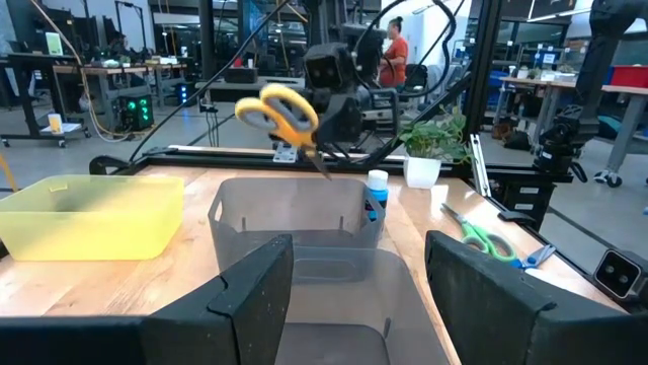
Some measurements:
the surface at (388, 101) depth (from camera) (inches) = 15.2
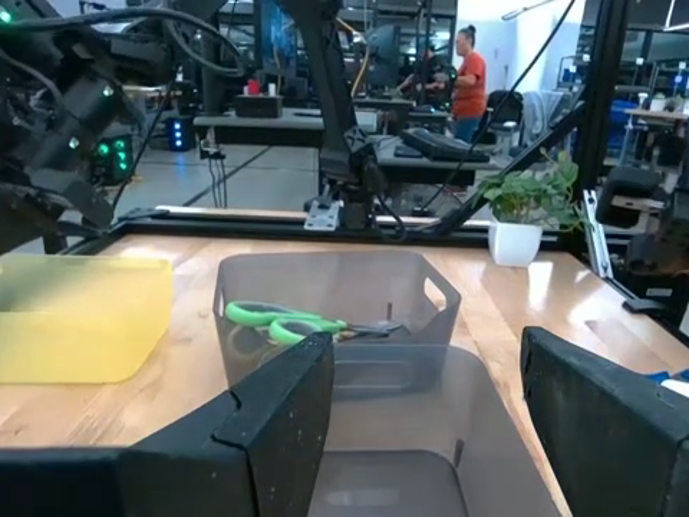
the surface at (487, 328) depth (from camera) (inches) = 19.6
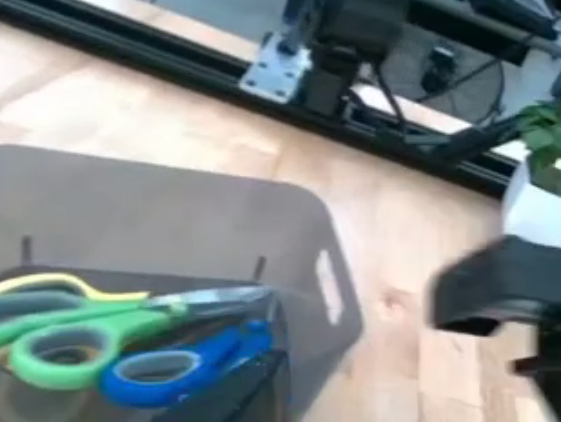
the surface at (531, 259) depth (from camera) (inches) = 6.1
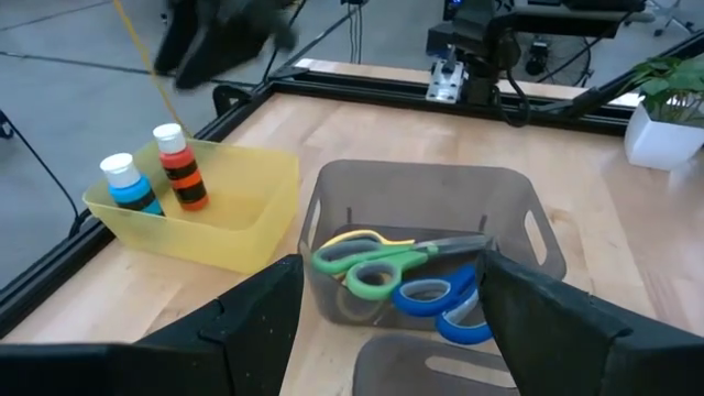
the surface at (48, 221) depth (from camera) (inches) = 65.7
